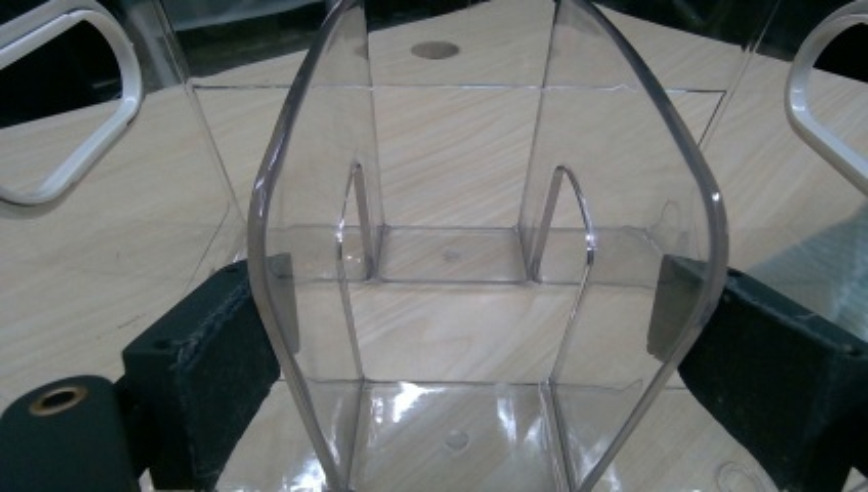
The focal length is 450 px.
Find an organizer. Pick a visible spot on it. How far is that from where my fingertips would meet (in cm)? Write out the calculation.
Where the fingertips would meet: at (472, 275), depth ≈ 11.4 cm
Organizer: at (473, 347), depth ≈ 20.1 cm
Forward = object depth - fingertip depth = 20.1 - 11.4 = 8.7 cm
Right of the fingertips ≈ 0.8 cm
Down from the fingertips ≈ 3.8 cm
Distance = √(forward² + right² + down²) = √(8.7² + 0.8² + 3.8²) = 9.5 cm
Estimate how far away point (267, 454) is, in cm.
16.7
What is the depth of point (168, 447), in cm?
6.1
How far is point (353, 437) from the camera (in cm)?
16.6
